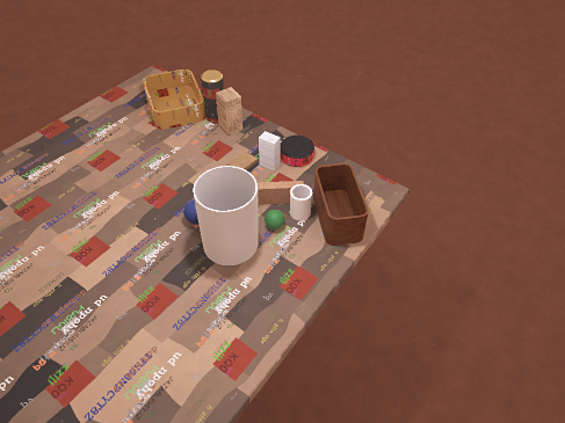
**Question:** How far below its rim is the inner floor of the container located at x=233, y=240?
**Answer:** 16.0cm

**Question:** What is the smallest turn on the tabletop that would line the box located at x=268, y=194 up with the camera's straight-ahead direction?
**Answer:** 85°

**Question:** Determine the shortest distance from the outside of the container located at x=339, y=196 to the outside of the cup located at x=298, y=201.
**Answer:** 1.3cm

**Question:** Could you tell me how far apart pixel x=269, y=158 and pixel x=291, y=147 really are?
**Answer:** 6.5cm

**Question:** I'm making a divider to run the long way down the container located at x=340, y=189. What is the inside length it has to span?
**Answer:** 14.6cm

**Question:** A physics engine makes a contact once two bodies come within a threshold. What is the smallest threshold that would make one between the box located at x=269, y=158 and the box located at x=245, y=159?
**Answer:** 0.9cm

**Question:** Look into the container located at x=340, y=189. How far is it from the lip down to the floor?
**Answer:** 8.0cm

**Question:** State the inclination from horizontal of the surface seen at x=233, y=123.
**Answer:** 90°

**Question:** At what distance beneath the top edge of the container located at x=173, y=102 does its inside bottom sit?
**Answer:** 5.0cm

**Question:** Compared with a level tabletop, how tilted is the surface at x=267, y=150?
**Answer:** 90°

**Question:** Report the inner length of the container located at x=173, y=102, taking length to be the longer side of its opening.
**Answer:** 16.3cm

